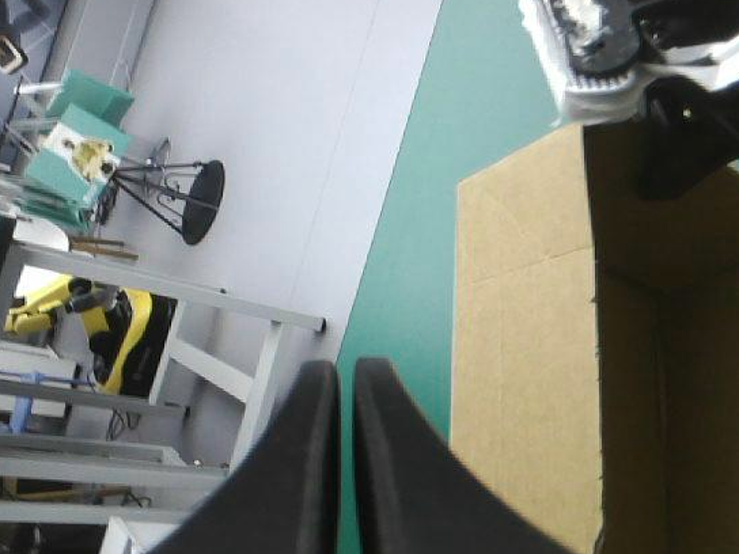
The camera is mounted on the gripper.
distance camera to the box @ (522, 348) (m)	0.3
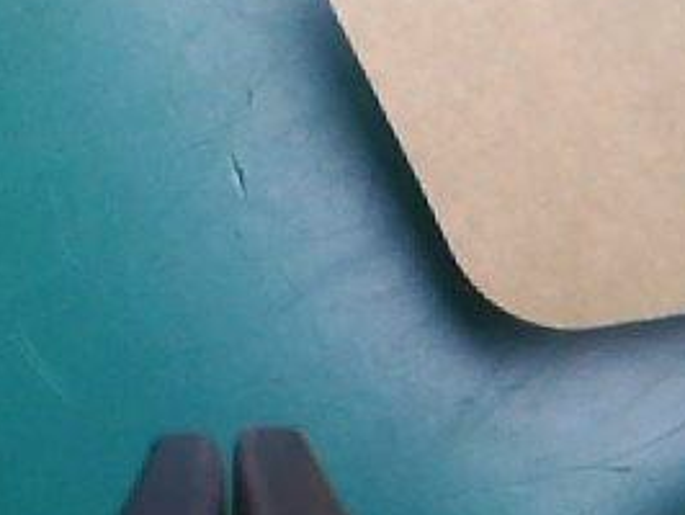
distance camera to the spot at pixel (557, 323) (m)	0.2
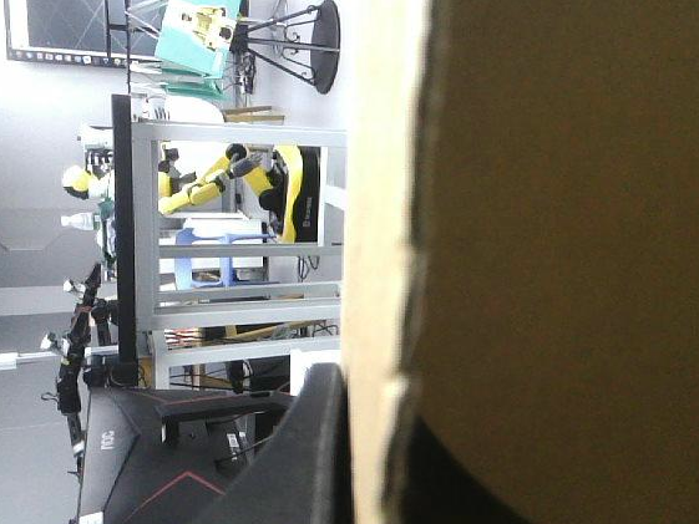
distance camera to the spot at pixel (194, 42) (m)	3.1
